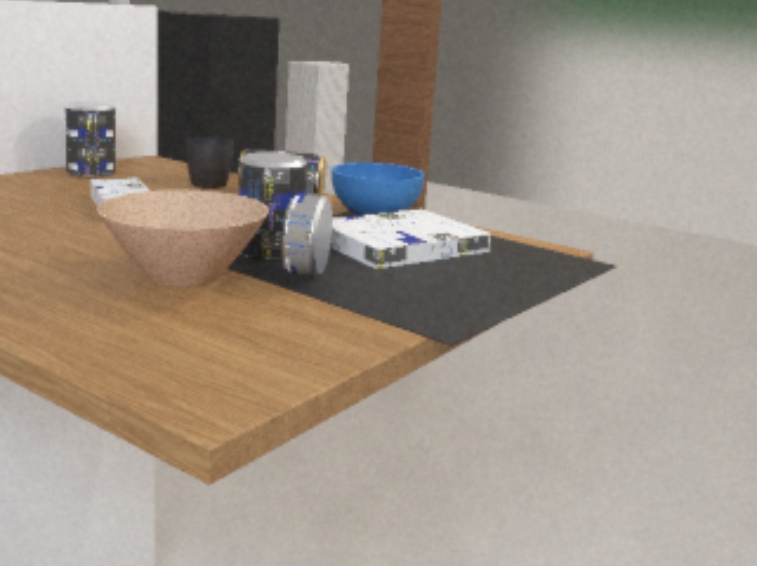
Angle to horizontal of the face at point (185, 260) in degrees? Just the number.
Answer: 54
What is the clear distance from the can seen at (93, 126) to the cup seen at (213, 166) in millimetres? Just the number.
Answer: 120
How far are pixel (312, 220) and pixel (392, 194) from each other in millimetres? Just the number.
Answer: 268
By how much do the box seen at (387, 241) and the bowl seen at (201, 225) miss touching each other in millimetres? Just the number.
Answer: 122
